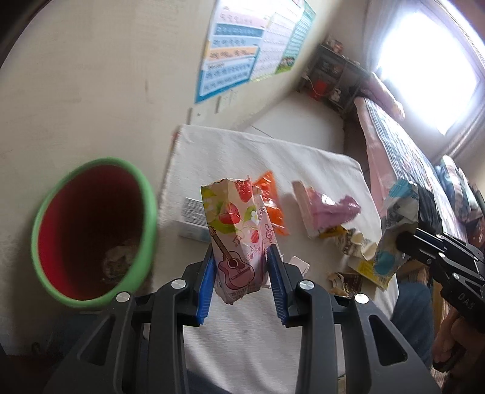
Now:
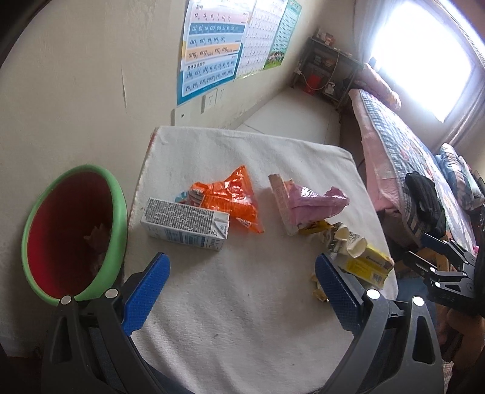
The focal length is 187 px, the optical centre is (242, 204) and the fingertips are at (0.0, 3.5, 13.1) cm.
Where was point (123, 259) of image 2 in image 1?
[153, 259]
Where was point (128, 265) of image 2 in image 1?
[158, 265]
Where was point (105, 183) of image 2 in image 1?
[132, 178]
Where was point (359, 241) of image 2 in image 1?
[371, 246]
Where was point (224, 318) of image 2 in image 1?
[253, 314]
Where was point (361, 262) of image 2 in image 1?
[369, 264]
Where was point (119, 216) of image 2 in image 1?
[151, 214]
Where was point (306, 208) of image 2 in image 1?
[327, 214]
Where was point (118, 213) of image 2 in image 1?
[150, 211]
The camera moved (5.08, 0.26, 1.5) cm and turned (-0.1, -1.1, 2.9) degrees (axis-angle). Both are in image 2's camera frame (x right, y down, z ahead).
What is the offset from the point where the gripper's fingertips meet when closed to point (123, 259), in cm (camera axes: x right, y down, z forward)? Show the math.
Same point in image 1: (153, 259)
Lens distortion: too large to triangulate
Depth by eye ≈ 21.0 cm
Right of the camera ≈ -16.4 cm
Down from the camera ≈ 7.6 cm
From the fingertips = (right, down, depth) - fingertips = (-16.4, 7.6, 21.0) - (0.0, 3.5, 13.1) = (-16.4, 4.1, 7.9) cm
If I closed now, would that point be between the fingertips? no
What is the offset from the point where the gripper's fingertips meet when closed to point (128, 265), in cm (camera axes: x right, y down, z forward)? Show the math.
Same point in image 1: (158, 265)
Lens distortion: too large to triangulate
Depth by eye ≈ 21.2 cm
Right of the camera ≈ -15.7 cm
Down from the camera ≈ 8.5 cm
From the fingertips = (right, down, depth) - fingertips = (-15.7, 8.5, 21.2) - (0.0, 3.5, 13.1) = (-15.7, 5.0, 8.1) cm
If I closed now, would that point be between the fingertips? no
